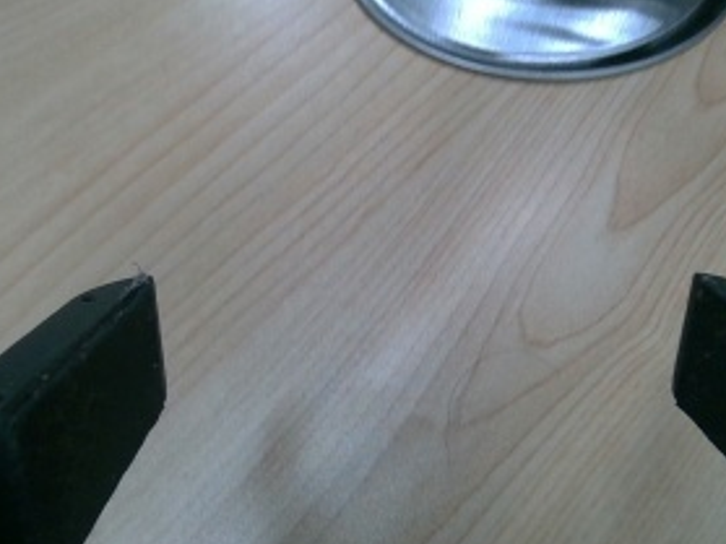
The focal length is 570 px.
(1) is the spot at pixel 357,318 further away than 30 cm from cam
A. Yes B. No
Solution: B.
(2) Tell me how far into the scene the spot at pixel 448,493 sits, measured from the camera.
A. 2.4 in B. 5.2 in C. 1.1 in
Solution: B.
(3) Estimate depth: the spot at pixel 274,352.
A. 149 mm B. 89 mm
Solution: A.
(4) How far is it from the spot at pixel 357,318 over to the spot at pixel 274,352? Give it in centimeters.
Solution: 2.4 cm
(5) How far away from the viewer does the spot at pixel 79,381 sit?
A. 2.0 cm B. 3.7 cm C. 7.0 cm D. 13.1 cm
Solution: C.
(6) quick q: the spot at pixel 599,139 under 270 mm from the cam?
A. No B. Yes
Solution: B.
